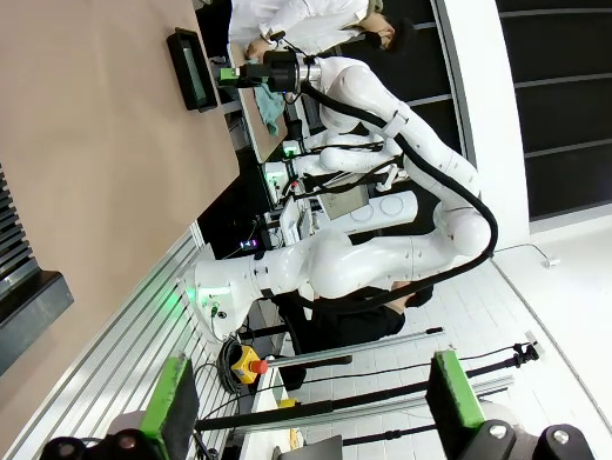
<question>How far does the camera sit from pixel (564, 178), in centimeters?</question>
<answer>Roughly 494.8cm.</answer>
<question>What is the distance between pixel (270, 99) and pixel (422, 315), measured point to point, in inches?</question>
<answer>Roughly 115.4in.</answer>
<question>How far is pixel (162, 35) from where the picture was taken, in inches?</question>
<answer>Roughly 29.9in.</answer>
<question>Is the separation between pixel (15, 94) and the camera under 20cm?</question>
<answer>No.</answer>
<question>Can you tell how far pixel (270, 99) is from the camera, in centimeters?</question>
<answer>Roughly 243.3cm.</answer>
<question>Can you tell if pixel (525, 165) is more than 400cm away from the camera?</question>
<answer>Yes.</answer>
